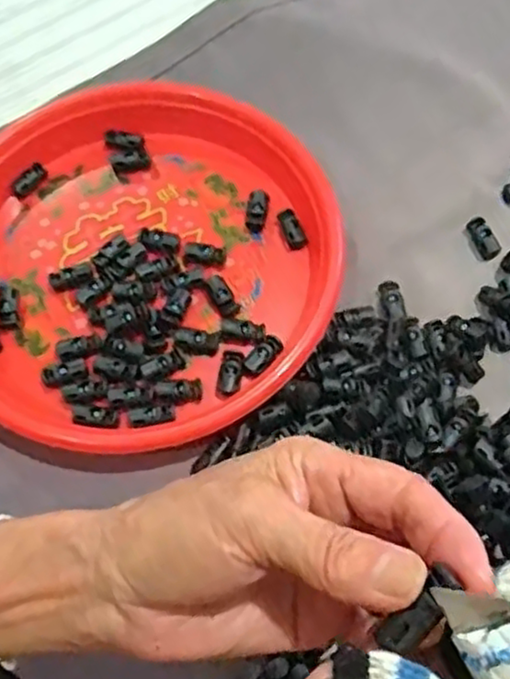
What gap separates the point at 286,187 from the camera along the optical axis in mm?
477

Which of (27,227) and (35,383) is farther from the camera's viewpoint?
(27,227)

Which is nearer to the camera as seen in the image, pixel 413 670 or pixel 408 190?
pixel 413 670

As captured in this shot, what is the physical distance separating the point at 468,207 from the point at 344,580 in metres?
0.343

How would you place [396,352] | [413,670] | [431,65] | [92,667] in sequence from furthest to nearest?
[431,65], [396,352], [92,667], [413,670]

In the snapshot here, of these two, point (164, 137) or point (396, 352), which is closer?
point (396, 352)

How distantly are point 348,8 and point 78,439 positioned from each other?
384mm

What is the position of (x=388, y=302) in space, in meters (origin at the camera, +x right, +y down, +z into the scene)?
(0.084, -0.022, 0.438)

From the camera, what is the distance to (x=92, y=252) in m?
0.468

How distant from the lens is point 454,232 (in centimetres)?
46.3

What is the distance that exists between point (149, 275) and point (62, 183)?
103mm

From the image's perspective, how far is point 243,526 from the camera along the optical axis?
196 millimetres

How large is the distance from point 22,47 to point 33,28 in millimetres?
21

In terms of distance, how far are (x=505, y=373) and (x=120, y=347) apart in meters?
0.236

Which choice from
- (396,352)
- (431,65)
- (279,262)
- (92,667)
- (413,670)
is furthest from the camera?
(431,65)

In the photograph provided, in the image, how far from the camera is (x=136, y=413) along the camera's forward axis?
413mm

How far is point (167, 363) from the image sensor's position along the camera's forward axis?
428mm

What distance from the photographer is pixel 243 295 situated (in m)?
0.451

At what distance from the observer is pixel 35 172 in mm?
496

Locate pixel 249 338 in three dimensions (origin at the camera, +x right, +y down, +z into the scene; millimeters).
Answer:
(-3, 0, 431)

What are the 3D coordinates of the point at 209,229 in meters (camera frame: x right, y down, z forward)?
(-0.030, -0.072, 0.474)

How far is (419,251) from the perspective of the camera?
1.518 ft

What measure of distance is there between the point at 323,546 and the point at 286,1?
0.469 meters
